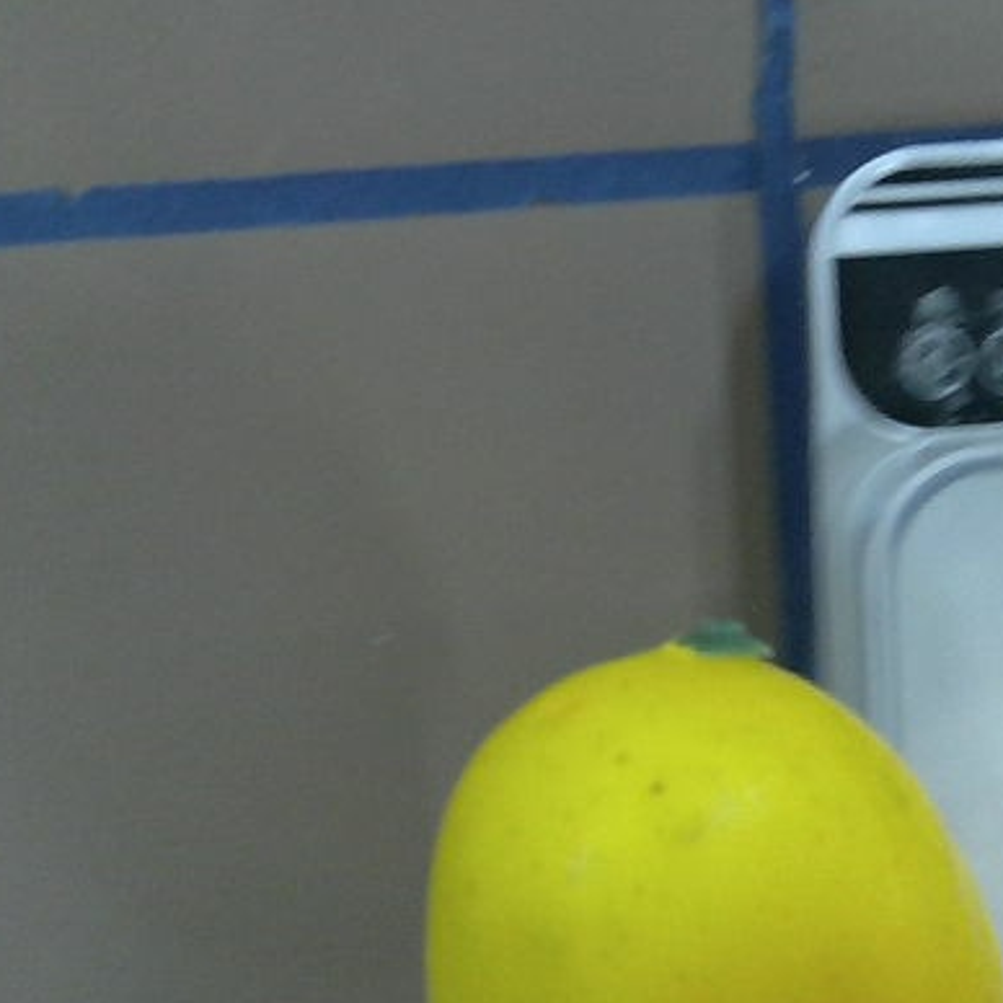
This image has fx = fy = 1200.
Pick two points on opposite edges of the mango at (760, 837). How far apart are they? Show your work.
Actual span ≈ 6.0 cm
Opposite edges: (438, 837), (947, 837)
Span in pixels = 947 - 438 = 509 px
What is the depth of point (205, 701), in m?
0.248
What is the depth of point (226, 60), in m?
0.242
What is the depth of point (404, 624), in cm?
25.0
